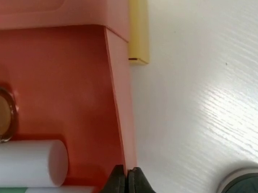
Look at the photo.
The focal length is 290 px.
Input: Pixel 180,119 and pixel 7,157: which of them is farther from the lens?
Output: Pixel 180,119
Input: In this image, which is closer: pixel 152,139 or pixel 30,79?
Output: Pixel 30,79
Input: What's the as-the-crow-flies distance from pixel 86,122 to pixel 180,119? A rough figure will do.
Output: 9 cm
